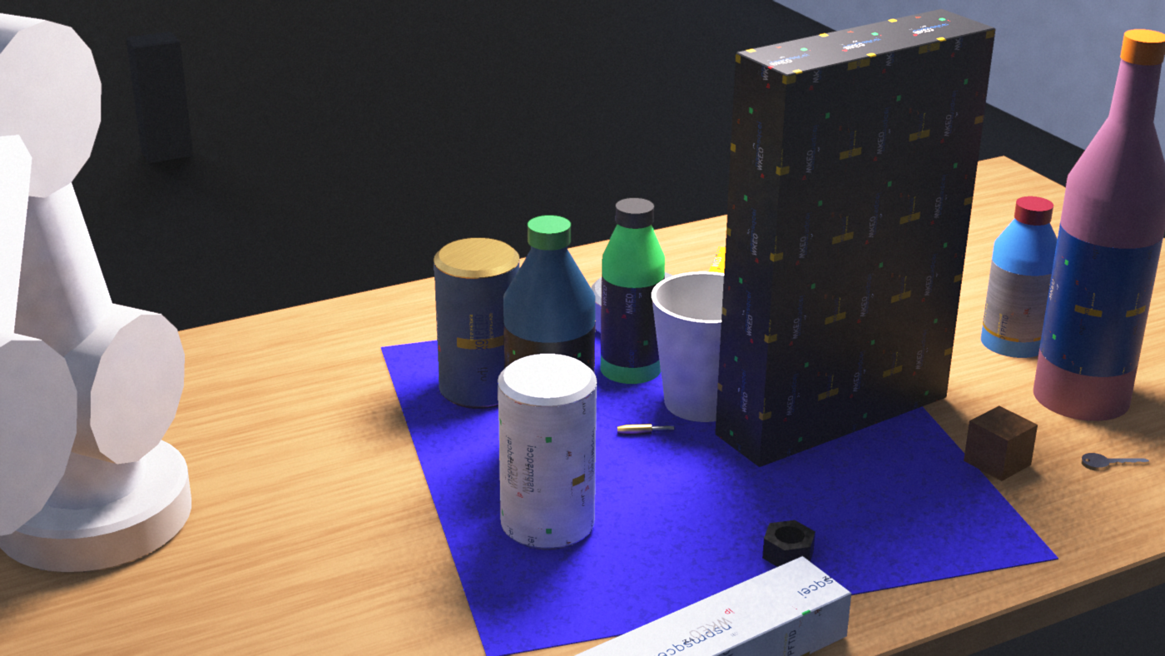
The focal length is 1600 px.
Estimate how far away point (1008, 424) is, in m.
1.18
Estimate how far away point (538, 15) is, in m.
5.12
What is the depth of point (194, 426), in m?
1.24
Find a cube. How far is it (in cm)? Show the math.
Location: (1000, 443)
Endpoints: (969, 427), (1031, 459)
Size in pixels = sqrt((1031 - 969)**2 + (459 - 427)**2) = 70 px
Real size ~ 5.3 cm
Distance from the camera = focal length * real size / size in pixels = 1600 * 5.3 / 70 = 121.1 cm
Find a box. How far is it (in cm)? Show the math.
Location: (847, 227)
Endpoints: (844, 434), (866, 25)
Size in pixels = sqrt((866 - 844)**2 + (434 - 25)**2) = 410 px
Real size ~ 31.2 cm
Distance from the camera = focal length * real size / size in pixels = 1600 * 31.2 / 410 = 121.8 cm
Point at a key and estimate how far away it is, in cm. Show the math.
Location: (1104, 462)
Endpoints: (1081, 462), (1148, 462)
Size in pixels = 1148 - 1081 = 67 px
Real size ~ 5.1 cm
Distance from the camera = focal length * real size / size in pixels = 1600 * 5.1 / 67 = 121.8 cm
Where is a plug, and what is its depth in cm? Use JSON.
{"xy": [641, 429], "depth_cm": 122.9}
